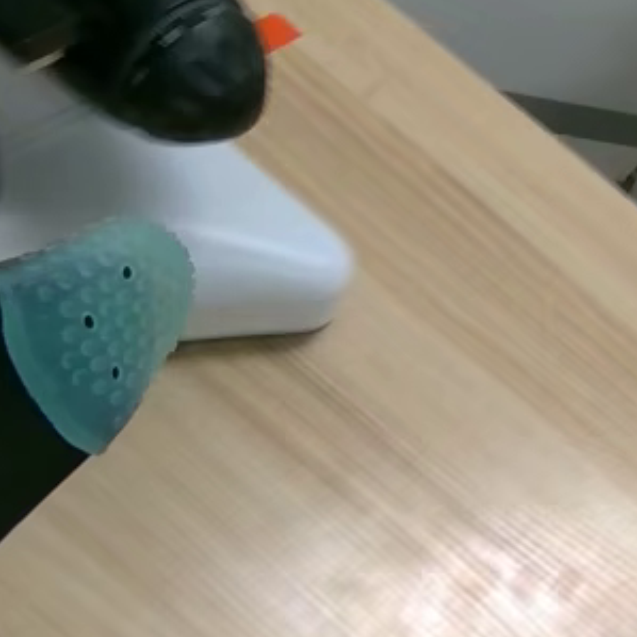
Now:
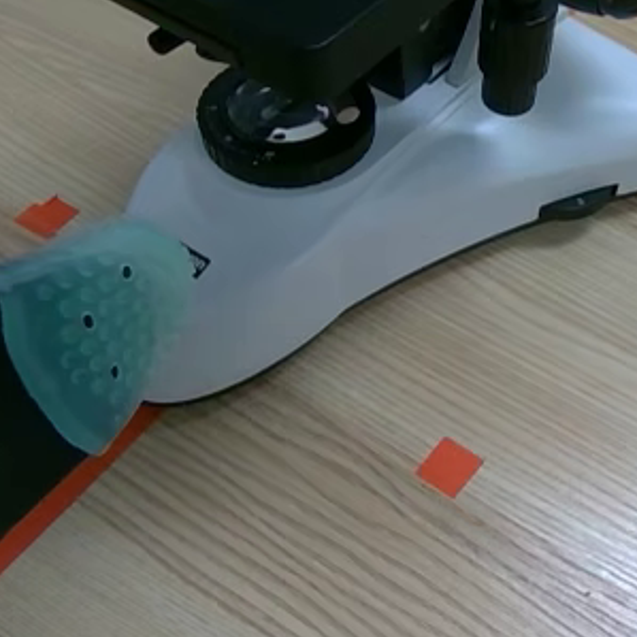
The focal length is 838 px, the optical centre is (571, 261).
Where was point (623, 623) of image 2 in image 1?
out of view
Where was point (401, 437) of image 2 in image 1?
out of view
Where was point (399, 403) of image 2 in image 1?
out of view
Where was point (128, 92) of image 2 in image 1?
out of view
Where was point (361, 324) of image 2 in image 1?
out of view
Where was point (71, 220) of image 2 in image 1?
out of view
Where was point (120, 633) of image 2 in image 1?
out of view
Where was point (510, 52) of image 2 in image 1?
out of view
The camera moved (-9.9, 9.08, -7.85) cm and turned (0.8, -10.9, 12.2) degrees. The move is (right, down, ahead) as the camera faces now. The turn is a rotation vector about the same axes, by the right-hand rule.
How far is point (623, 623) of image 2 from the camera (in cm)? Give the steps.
Match in image 1: out of view, so can't triangulate
Depth by eye: about 30.1 cm
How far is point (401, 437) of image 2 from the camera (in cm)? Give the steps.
Match in image 1: out of view, so can't triangulate
Depth by eye: about 33.2 cm
